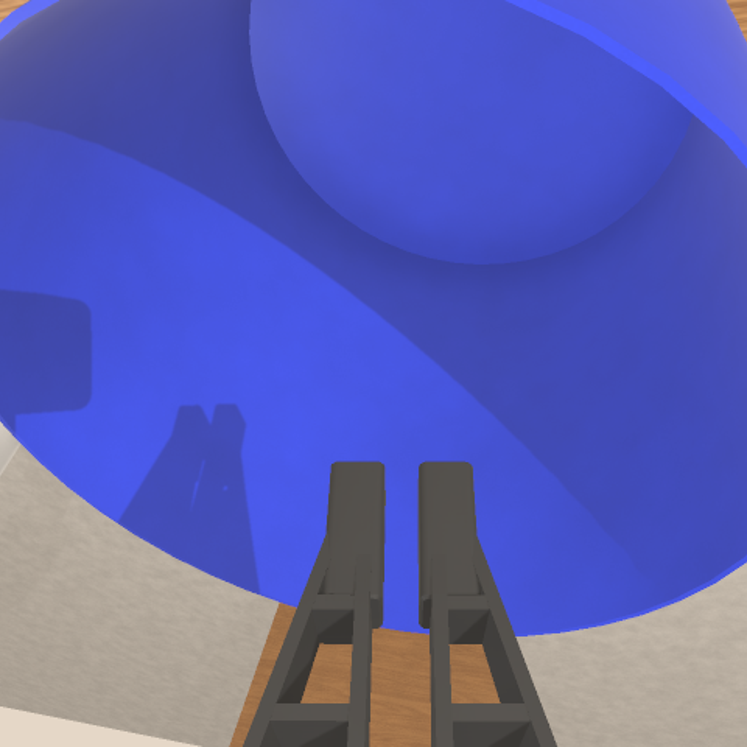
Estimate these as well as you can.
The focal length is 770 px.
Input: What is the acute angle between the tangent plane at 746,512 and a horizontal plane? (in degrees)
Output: 90
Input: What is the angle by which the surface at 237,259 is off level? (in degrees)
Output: 85
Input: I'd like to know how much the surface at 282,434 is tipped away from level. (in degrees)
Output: 87
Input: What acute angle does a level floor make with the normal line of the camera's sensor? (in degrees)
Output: 42
